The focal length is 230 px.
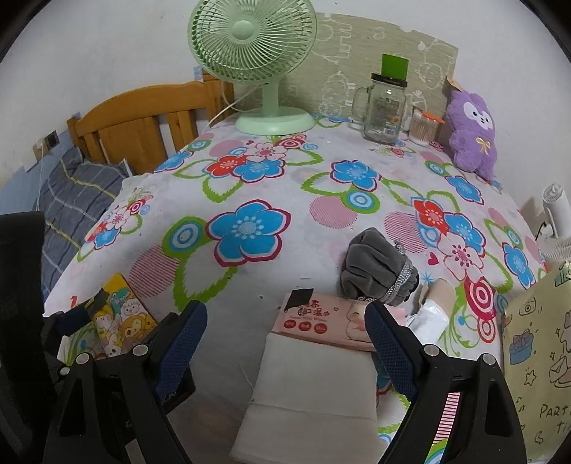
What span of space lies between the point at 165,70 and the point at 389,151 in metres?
0.666

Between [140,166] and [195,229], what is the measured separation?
0.753 meters

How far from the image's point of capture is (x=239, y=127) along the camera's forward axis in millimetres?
433

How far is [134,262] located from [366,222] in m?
0.249

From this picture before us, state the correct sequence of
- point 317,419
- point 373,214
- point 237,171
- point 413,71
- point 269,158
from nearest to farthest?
point 317,419
point 373,214
point 237,171
point 269,158
point 413,71

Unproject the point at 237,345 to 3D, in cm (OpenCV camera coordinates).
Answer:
(-3.4, 8.0, 14.4)

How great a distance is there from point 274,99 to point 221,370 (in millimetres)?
471

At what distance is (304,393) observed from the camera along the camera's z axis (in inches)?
3.65

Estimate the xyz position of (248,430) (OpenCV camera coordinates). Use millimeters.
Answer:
(-18, 94, 75)

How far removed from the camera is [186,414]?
10.4 centimetres

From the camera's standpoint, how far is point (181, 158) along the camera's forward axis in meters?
0.352

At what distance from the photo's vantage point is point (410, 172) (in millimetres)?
322

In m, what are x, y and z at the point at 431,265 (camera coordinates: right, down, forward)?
(0.147, 0.032, 0.190)

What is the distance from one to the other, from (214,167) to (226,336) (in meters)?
0.253

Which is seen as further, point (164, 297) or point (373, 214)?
point (373, 214)

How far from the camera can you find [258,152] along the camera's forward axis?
35.2 cm

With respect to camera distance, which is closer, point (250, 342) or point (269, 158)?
point (250, 342)

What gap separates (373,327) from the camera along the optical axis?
0.099 m

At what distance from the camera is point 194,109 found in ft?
1.789

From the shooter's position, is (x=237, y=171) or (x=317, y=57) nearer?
(x=237, y=171)

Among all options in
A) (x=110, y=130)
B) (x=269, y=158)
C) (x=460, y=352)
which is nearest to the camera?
(x=460, y=352)

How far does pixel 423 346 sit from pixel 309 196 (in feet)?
0.710

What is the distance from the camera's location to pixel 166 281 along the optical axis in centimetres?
18.1
